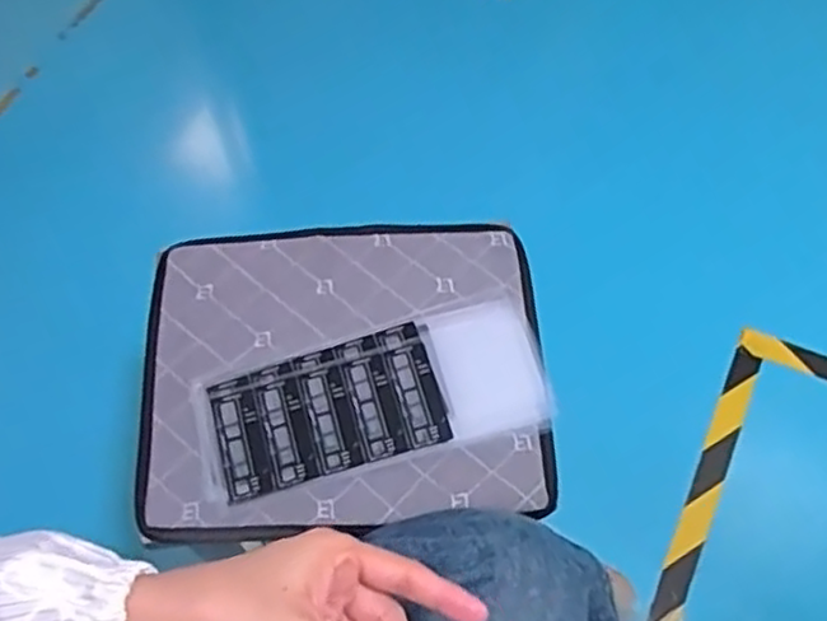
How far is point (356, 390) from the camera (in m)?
0.67
